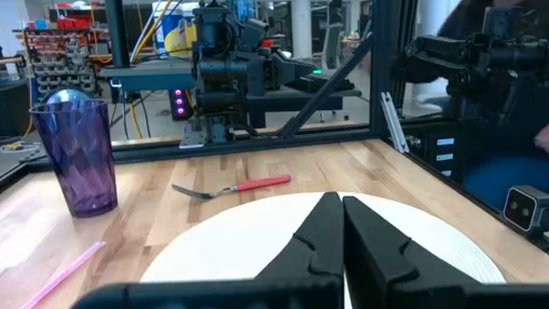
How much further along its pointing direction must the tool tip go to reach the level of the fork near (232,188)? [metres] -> 0.315 metres.
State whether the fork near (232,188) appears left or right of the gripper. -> Left.
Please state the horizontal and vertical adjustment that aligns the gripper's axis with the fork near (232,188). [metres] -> Left: 0.118 metres, down: 0.149 metres.
